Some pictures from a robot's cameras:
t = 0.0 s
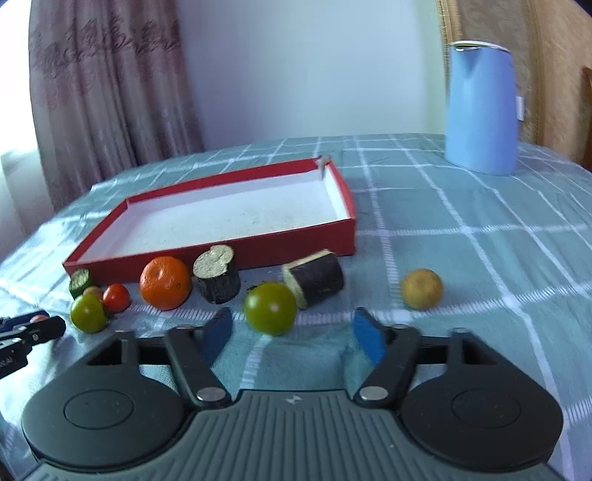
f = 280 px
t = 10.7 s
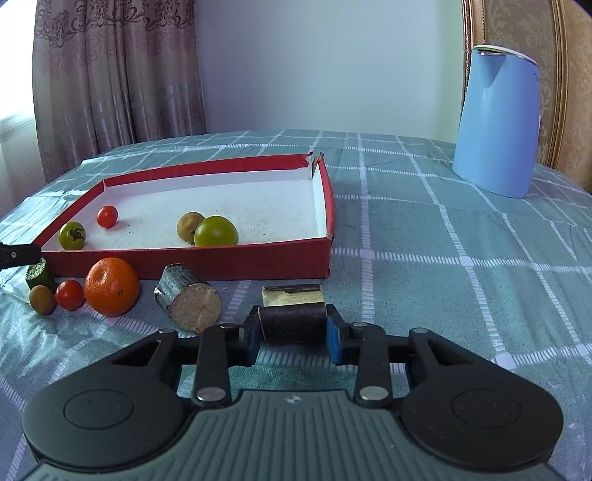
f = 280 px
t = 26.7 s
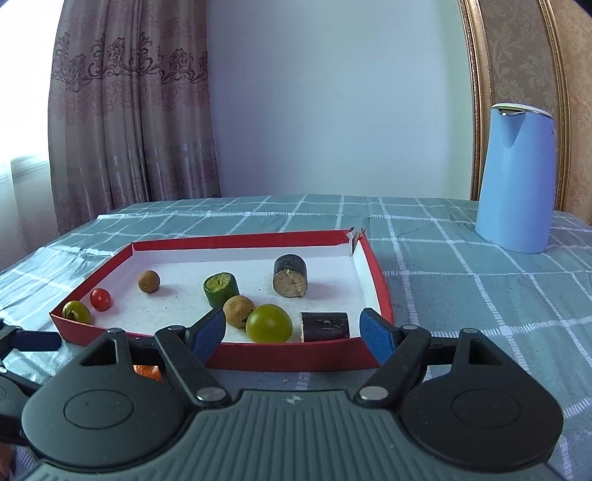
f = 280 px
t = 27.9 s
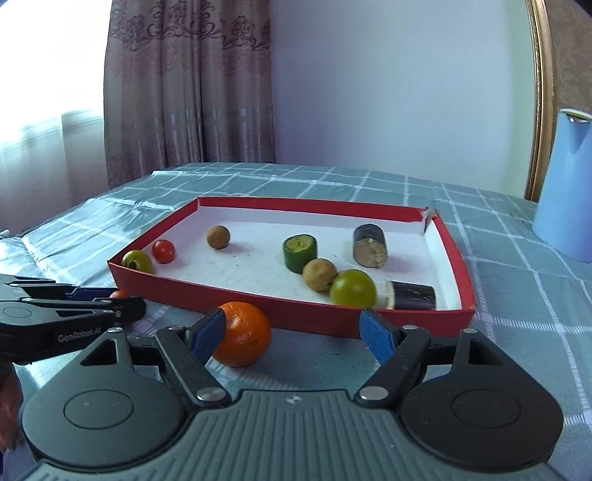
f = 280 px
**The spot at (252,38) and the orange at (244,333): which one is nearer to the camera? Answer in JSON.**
{"answer": "orange at (244,333)"}

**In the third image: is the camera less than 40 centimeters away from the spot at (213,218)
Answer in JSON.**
{"answer": false}

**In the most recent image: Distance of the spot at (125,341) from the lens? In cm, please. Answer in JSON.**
{"answer_cm": 7.5}

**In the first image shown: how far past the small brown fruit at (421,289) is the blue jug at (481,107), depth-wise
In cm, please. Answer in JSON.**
{"answer_cm": 16.9}

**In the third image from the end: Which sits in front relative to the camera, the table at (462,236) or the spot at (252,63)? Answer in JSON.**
{"answer": "table at (462,236)"}

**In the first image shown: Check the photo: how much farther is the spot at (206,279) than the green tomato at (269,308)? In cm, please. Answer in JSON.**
{"answer_cm": 3.3}

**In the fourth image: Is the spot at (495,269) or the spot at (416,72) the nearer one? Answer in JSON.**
{"answer": "spot at (495,269)"}

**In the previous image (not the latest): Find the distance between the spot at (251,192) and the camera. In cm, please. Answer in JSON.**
{"answer_cm": 140.0}

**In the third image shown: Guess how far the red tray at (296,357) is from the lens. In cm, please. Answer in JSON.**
{"answer_cm": 17.7}

